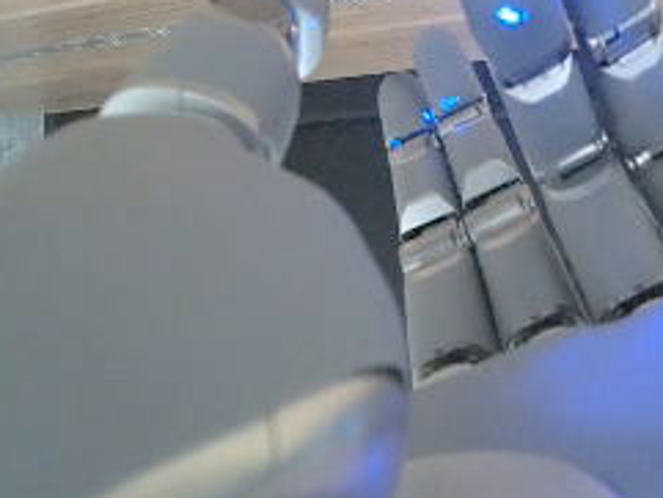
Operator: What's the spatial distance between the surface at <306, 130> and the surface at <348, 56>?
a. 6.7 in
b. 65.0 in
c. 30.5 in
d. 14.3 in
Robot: a
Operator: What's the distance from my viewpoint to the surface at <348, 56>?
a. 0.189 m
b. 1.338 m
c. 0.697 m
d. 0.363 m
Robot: c
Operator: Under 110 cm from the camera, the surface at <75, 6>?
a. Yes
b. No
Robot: a
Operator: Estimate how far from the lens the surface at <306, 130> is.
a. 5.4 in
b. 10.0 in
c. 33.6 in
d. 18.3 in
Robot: c
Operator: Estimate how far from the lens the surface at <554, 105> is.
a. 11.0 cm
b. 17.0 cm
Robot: a
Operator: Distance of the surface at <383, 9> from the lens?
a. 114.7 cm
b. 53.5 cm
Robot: b
